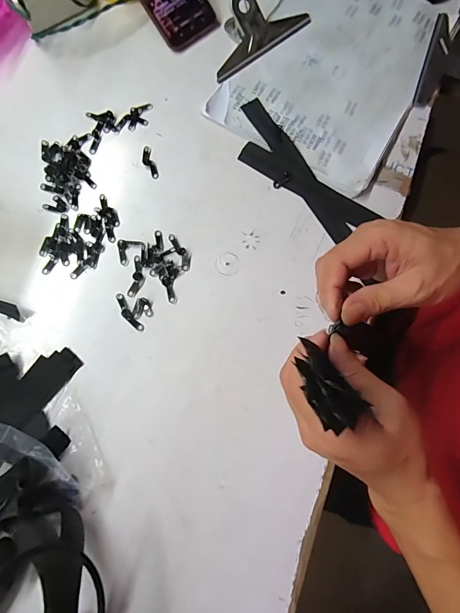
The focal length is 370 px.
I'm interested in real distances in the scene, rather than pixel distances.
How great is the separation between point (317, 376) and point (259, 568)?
0.227 metres

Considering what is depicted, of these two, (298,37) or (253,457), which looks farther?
(298,37)

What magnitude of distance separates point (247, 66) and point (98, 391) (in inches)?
16.10

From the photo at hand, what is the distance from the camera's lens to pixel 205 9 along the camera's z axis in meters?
0.426

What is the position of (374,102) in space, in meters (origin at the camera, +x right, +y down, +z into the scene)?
(0.175, -0.250, 0.419)

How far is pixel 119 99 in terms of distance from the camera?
42.5 centimetres

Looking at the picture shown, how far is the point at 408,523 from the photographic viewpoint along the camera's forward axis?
0.281m

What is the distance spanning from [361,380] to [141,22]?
48.0 cm

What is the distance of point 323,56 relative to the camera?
42.7cm

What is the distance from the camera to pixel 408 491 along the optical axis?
0.272m

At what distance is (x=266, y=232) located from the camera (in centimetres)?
39.8

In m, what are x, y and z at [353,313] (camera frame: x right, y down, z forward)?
(0.091, 0.003, 0.272)

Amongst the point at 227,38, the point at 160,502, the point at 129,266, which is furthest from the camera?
the point at 227,38

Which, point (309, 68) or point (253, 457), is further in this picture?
point (309, 68)

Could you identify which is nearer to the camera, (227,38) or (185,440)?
(185,440)

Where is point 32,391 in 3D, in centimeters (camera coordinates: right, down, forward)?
(-19.4, 8.0, 37.0)

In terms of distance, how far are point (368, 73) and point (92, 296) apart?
420 mm

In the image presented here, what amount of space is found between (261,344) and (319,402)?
0.521 ft

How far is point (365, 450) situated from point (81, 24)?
21.33 inches

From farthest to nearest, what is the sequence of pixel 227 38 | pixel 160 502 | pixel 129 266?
pixel 227 38 > pixel 129 266 > pixel 160 502

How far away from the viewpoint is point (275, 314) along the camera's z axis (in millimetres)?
384

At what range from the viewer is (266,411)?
367 millimetres

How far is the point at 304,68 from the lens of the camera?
0.425m
